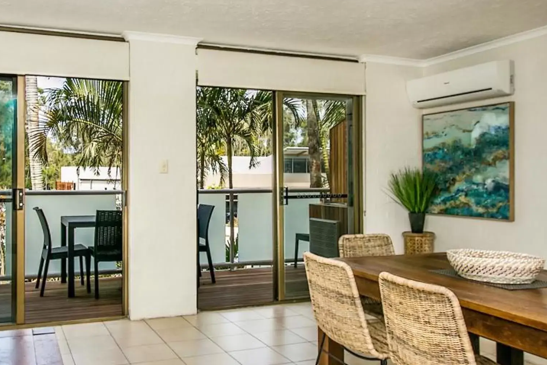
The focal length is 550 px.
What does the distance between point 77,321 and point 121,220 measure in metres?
0.94

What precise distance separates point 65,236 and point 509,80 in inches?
169

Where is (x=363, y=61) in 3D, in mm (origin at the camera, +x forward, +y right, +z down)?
(5750, 901, -1248)

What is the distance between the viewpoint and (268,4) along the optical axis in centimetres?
389

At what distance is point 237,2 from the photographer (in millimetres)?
3812

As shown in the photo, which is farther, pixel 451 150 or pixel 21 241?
pixel 451 150

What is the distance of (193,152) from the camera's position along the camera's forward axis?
4.91 m

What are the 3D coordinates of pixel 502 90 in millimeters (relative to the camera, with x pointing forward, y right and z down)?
(4969, 1926, -796)

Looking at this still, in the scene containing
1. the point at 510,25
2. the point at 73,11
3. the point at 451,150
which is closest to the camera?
the point at 73,11

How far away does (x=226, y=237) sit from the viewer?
6451mm

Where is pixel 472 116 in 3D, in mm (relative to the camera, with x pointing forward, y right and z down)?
(5363, 1807, -624)

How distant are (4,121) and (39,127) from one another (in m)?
0.33

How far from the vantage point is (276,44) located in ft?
16.8

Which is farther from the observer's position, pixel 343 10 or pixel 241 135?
pixel 241 135

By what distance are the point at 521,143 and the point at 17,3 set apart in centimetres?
421

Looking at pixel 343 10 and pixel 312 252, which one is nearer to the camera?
pixel 343 10

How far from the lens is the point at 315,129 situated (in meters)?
5.69

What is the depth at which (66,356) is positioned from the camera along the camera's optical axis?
3697 millimetres

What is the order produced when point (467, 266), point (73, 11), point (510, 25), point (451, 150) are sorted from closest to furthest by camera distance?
point (467, 266) → point (73, 11) → point (510, 25) → point (451, 150)

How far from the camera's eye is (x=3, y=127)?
4.32 meters

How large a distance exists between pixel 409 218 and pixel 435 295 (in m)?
3.82

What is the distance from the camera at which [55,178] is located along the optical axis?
5.00 m

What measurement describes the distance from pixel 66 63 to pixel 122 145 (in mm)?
890
